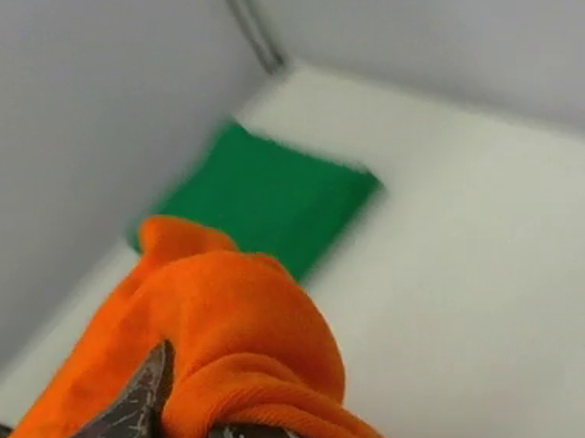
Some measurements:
Q1. Of the surface at (105, 253) and the surface at (581, 6), which lies nearer to the camera? Answer in JSON.
A1. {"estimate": "surface at (581, 6)"}

Q2. Of the surface at (443, 424) and the surface at (108, 145), which lies nearer to the camera? Answer in JSON.
A2. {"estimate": "surface at (443, 424)"}

Q3. Quick sanity check: the surface at (505, 329) more than 10 in out from the camera? Answer in JSON.
A3. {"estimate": true}

Q4. Range to the surface at (483, 401)? Measure in inches. No need to be exact. Answer in JSON.
A4. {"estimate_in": 20}

Q5. If you stretched a string from the surface at (443, 424) straight to the surface at (505, 329), how long would it be? Measure in inches. No need to be exact. Answer in JSON.
A5. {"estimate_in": 4}

